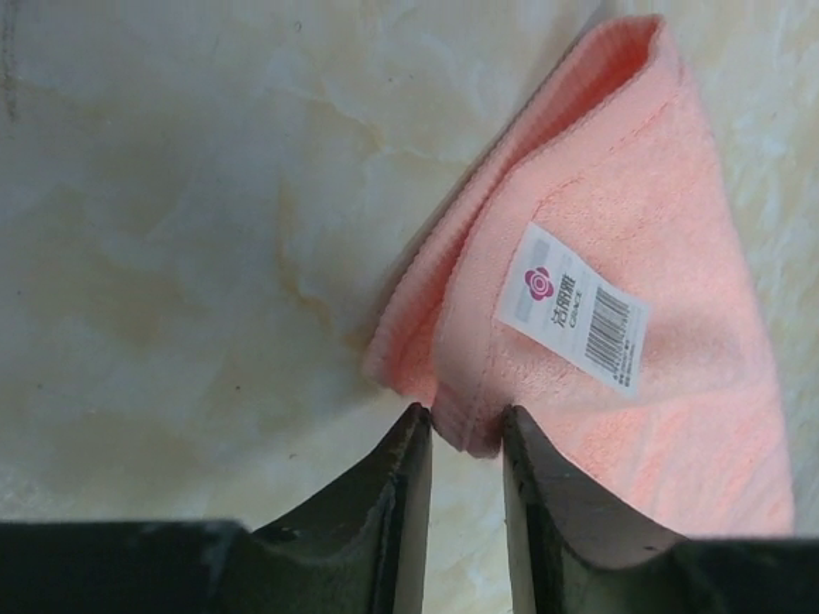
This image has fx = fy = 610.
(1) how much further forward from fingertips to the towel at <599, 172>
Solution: 2.4 in along the approach axis.
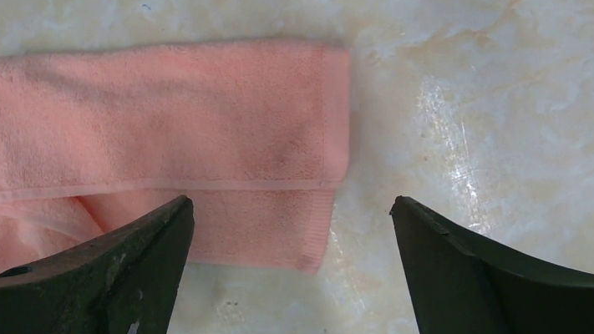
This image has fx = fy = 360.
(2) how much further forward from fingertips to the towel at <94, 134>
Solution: 3.4 in along the approach axis.
